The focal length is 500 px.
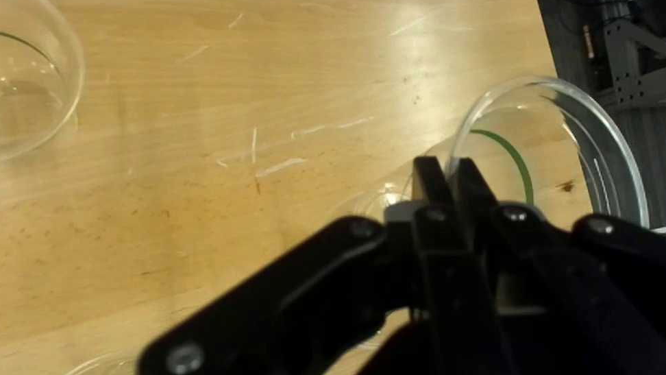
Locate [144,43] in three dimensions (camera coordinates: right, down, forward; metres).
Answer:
(-0.139, -0.107, 0.378)

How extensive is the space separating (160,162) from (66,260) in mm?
87

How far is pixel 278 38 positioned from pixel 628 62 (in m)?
1.66

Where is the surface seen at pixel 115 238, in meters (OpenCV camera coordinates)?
(-0.148, 0.035, 0.357)

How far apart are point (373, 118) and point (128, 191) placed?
20.1 cm

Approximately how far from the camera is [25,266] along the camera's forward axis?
339 mm

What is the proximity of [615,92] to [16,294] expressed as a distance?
1.87 m

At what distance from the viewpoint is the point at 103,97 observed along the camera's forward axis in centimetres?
36.5

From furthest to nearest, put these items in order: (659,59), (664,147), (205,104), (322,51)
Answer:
(664,147) > (659,59) > (322,51) > (205,104)

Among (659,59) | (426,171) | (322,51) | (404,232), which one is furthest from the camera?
(659,59)

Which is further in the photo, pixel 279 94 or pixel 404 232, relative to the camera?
pixel 279 94

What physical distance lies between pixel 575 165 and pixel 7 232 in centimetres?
49.0

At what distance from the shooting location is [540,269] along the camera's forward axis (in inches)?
3.93

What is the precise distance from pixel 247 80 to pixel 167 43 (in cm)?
6.3

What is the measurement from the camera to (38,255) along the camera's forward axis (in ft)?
1.12

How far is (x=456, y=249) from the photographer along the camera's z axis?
109 millimetres

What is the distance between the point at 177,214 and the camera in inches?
14.64

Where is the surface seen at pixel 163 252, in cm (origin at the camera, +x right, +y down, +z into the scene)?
(-11.9, 4.6, 36.6)

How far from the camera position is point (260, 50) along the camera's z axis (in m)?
0.41

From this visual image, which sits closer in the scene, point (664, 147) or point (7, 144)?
point (7, 144)

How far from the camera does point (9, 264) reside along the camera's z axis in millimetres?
336

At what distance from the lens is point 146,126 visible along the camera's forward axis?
0.37 metres

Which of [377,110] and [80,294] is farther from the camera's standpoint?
[377,110]
